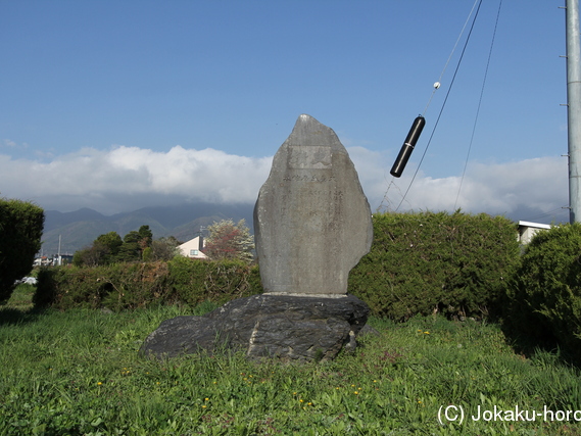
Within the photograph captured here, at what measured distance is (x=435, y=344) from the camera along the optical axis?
734 cm

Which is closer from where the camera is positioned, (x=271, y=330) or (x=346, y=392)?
(x=346, y=392)

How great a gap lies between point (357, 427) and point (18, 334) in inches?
227

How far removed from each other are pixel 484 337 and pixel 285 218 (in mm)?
3749

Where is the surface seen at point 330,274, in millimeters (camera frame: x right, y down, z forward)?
(523, 737, 6677)

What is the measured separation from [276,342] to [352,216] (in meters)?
1.96

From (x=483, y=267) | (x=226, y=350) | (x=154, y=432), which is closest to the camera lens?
(x=154, y=432)

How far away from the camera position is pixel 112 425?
390 centimetres

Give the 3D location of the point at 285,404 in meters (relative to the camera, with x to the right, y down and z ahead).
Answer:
(-0.04, 1.63, 4.44)

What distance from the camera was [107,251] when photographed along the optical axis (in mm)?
40658

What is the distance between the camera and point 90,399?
4349 millimetres

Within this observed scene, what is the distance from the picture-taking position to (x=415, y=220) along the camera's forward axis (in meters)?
9.46

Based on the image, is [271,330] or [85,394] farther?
[271,330]

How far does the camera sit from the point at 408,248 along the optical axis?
9.40m

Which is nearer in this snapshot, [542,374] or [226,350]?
[542,374]

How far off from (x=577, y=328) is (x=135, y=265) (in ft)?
26.6

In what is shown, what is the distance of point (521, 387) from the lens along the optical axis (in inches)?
185

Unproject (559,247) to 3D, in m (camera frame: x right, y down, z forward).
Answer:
(3.47, 0.38, 6.52)

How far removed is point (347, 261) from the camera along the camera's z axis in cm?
672

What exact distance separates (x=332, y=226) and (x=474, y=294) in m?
3.87

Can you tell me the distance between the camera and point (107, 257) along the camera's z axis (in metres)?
37.0

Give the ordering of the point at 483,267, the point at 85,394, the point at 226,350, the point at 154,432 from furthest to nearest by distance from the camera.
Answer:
1. the point at 483,267
2. the point at 226,350
3. the point at 85,394
4. the point at 154,432

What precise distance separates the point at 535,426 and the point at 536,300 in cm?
322
